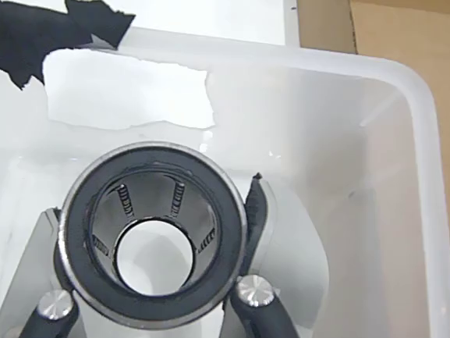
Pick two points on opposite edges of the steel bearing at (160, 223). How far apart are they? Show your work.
Physical size ≈ 5.2 cm
Endpoints: (101, 314), (204, 156)
Size in pixels = √((204 - 101)² + (314 - 156)²) = 189 px
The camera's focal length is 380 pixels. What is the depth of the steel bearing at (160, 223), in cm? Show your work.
Depth = focal length · physical size / size in pixels = 380 · 5.2 / 189 = 10.5 cm
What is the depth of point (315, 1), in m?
0.231
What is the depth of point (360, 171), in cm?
16.3
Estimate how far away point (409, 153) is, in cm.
13.3
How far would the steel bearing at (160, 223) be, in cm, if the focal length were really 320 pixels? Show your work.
Depth = focal length · physical size / size in pixels = 320 · 5.2 / 189 = 8.8 cm
